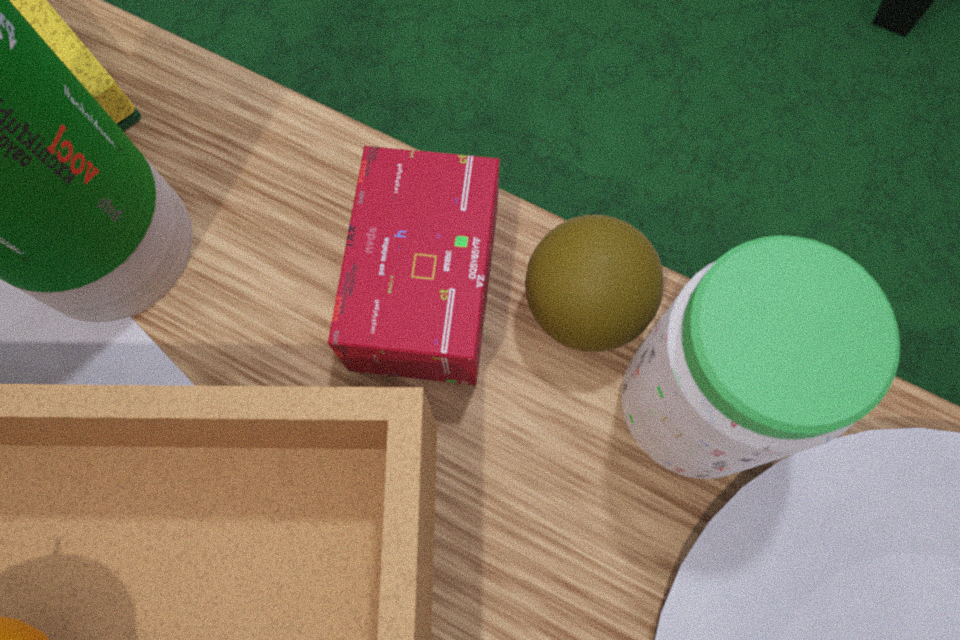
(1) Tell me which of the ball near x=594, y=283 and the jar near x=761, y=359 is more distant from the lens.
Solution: The ball
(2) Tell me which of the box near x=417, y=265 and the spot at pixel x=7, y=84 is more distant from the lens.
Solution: The box near x=417, y=265
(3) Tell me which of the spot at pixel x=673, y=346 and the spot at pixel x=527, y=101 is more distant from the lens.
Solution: The spot at pixel x=527, y=101
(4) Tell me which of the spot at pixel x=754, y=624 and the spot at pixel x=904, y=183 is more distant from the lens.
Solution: The spot at pixel x=904, y=183
